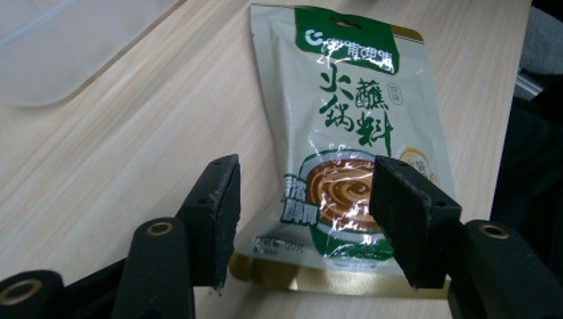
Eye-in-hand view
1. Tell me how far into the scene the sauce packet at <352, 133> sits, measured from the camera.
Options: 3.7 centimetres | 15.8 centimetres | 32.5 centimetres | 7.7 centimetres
15.8 centimetres
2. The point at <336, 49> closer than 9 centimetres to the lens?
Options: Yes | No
No
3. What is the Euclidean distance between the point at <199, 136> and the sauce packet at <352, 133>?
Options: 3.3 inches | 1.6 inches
3.3 inches
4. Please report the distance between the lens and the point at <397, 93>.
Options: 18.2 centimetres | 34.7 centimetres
18.2 centimetres
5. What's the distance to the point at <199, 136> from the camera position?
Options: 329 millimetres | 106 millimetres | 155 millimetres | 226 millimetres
155 millimetres
